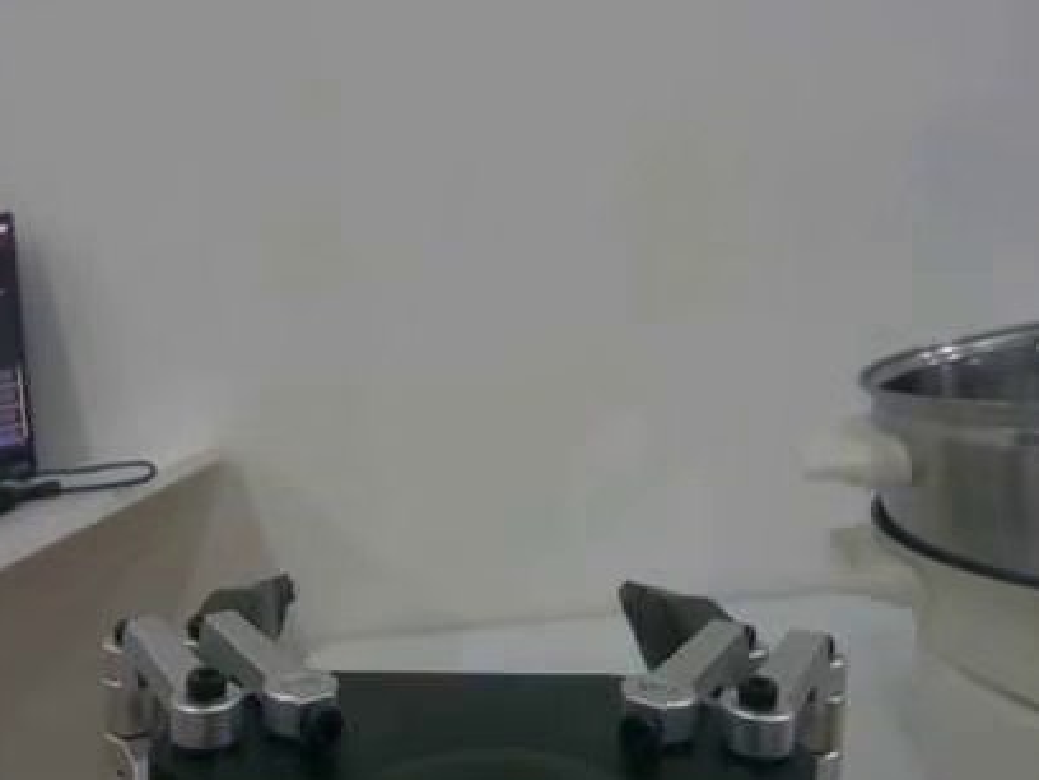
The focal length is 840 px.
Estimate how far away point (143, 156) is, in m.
0.823
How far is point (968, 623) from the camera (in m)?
0.362
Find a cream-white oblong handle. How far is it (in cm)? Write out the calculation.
Position in the image: (862, 457)
Endpoints: (811, 443), (909, 460)
Size in the image = √((909 − 811)² + (460 − 443)²) = 99 px
Physical size ≈ 4.5 cm
Distance from the camera = focal length × physical size ÷ size in the image = 840 × 4.5 ÷ 99 = 38.2 cm
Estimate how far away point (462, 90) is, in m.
0.744
